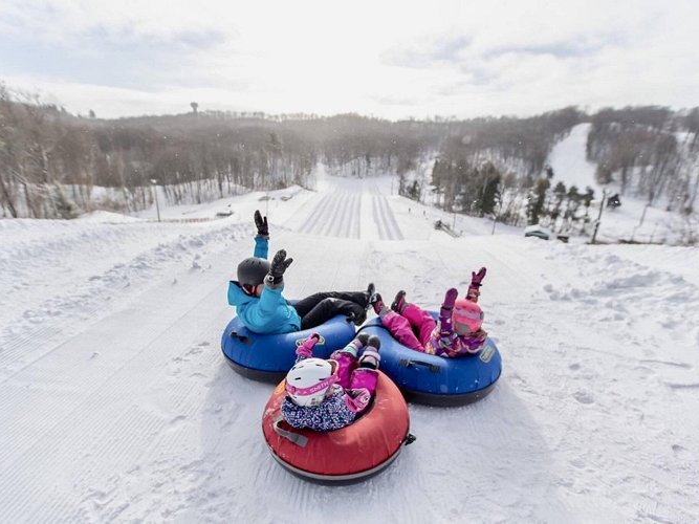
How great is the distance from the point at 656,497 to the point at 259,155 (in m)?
61.8

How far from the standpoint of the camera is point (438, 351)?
3.86 meters

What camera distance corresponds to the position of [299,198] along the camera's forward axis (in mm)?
39488

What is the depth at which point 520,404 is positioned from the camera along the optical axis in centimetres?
378

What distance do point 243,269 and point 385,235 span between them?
24.1 m

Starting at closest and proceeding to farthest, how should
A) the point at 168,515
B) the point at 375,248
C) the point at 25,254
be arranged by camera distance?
the point at 168,515
the point at 25,254
the point at 375,248

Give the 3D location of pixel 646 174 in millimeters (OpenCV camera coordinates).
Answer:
(49542, -14612, 57768)

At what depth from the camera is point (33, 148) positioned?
23.2 meters

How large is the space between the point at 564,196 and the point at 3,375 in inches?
2206

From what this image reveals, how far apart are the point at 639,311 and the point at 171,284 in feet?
26.8

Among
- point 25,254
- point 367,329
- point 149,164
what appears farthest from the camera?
point 149,164

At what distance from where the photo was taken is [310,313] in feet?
14.9

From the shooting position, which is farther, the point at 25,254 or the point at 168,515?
the point at 25,254

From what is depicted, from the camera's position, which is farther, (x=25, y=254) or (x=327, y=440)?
(x=25, y=254)

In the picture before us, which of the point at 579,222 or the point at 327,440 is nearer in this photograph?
the point at 327,440

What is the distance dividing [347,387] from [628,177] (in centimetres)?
7542

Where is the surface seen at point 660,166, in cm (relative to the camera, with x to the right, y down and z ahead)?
(5112, -1574, 5681)

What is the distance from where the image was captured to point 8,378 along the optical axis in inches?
154

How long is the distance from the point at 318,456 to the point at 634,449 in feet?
9.78

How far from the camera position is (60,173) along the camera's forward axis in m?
30.9

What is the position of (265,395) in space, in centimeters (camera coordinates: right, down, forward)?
(-93, 149, 381)

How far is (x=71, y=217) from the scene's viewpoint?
22.6m

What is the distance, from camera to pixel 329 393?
2.76m
